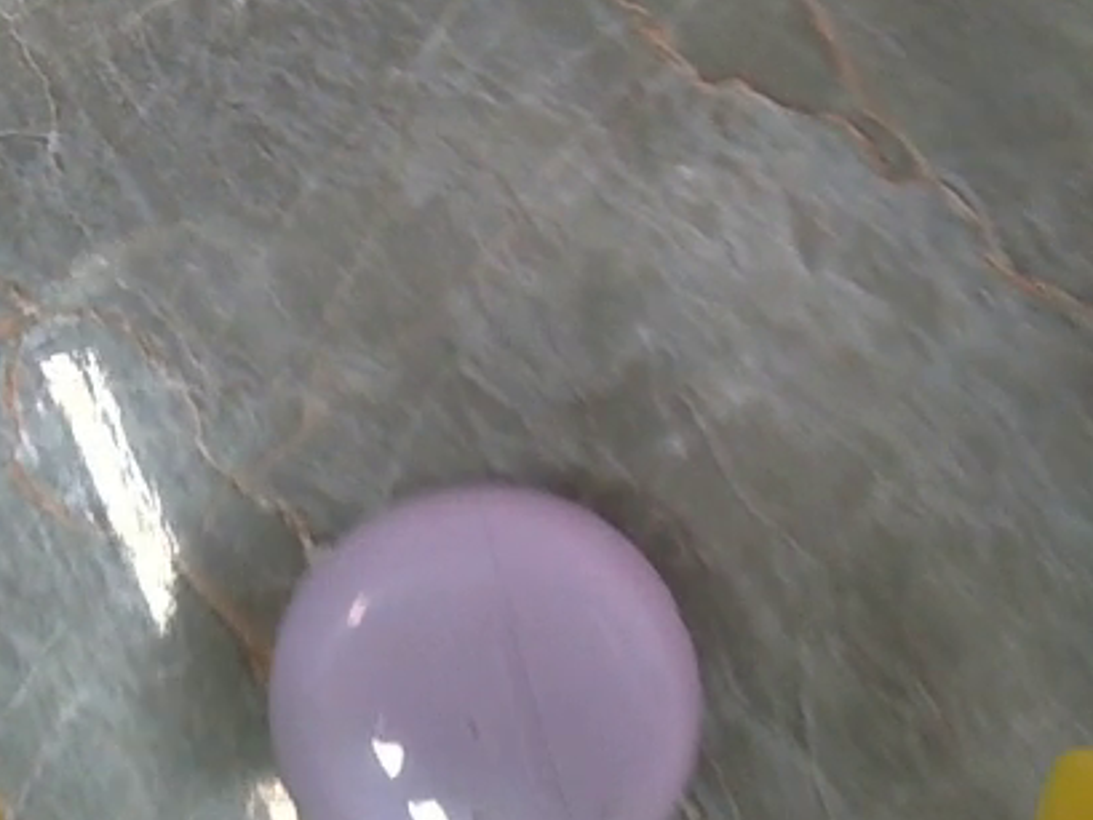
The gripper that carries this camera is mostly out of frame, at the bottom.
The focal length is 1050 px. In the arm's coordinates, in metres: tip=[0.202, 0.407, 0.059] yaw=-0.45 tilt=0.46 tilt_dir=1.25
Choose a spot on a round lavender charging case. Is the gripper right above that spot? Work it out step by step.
Round lavender charging case: pixel (485, 687)
Going straight down, the gripper lands at: (527, 723)
Offset right in the picture ~ -0.004 m
Offset up in the picture ~ 0.005 m
Picture right, in the arm's axes = (cos(yaw), sin(yaw)) = (cos(-0.45), sin(-0.45)) = (0.900, -0.435)
Picture up, in the arm's axes = (-sin(yaw), cos(yaw)) = (0.435, 0.900)
Move = offset right * picture right + offset up * picture up = -0.004 * (0.900, -0.435) + 0.005 * (0.435, 0.900) = (-0.001, 0.006) m
New position = tip + move = (0.202, 0.407) + (-0.001, 0.006) = (0.201, 0.413) m
Length of the move = sqrt((-0.001)**2 + 0.006**2) = 0.006 m
Lined up (within 0.02 m)? 0.006 < 0.02, so yes
